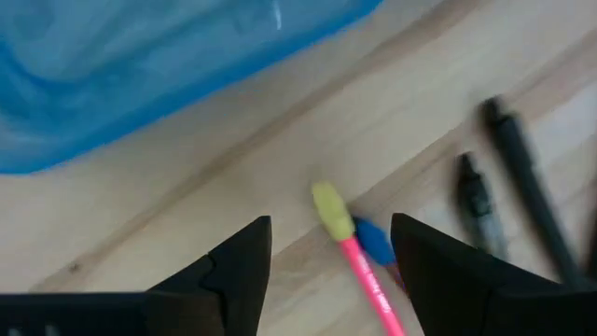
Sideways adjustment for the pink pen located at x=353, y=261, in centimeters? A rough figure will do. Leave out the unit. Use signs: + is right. 1
